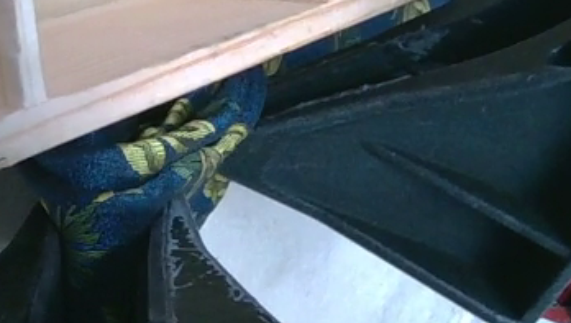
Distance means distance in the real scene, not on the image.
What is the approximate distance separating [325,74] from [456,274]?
0.189 feet

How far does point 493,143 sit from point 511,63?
20 millimetres

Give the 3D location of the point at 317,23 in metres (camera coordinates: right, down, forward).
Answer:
(0.006, -0.028, 0.145)

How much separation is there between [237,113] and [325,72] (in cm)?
4.8

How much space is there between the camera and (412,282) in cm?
35.0

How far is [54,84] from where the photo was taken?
10.1 cm

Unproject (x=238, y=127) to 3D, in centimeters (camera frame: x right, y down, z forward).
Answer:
(-1.0, -0.7, 14.6)

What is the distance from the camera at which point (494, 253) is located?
0.595 feet

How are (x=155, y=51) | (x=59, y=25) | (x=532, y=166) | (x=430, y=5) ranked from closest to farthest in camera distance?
(x=155, y=51) → (x=59, y=25) → (x=532, y=166) → (x=430, y=5)

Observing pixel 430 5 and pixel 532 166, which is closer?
pixel 532 166

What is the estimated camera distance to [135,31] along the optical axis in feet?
0.438

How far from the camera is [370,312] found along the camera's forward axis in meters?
0.321

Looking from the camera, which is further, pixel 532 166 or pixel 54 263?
pixel 532 166

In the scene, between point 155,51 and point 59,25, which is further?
point 59,25

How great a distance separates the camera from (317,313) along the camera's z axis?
11.12 inches

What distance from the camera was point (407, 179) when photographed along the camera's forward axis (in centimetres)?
17.4

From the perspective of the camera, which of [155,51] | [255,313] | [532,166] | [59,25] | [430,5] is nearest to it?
[255,313]

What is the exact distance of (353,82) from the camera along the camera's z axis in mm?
189

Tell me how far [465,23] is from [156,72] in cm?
10.2

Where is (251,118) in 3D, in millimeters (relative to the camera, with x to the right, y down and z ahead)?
(-8, -9, 151)

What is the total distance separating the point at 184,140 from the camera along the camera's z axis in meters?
0.128

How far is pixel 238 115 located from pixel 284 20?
0.075 feet

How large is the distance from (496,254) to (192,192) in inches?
3.26
